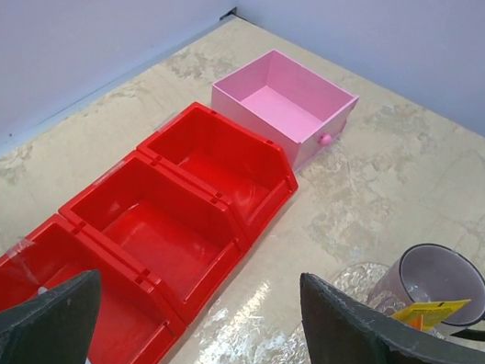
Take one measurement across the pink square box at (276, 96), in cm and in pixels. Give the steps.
Physical size ~ 18.6 cm
Opposite edges: (239, 68), (334, 139)
Apparent size = sqrt((334 - 239)**2 + (139 - 68)**2) = 119 px
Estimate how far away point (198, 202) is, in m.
0.41
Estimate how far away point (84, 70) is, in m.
0.59
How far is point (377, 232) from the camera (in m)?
0.49
